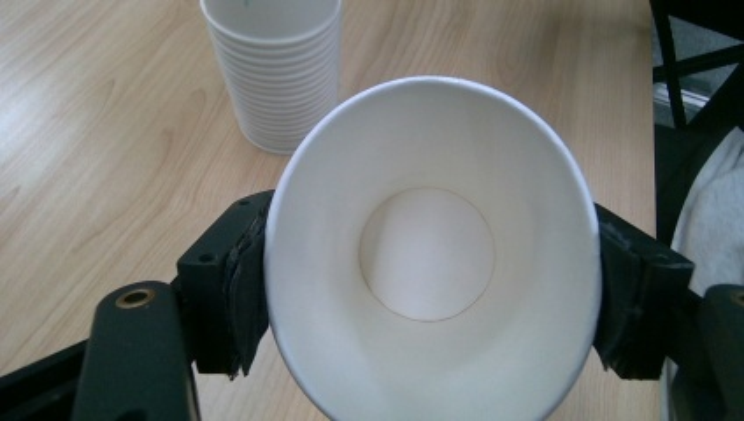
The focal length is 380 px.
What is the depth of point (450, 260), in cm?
12.9
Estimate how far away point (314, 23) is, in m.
0.189
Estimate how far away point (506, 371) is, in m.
0.086
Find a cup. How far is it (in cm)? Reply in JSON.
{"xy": [274, 37], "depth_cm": 18.5}
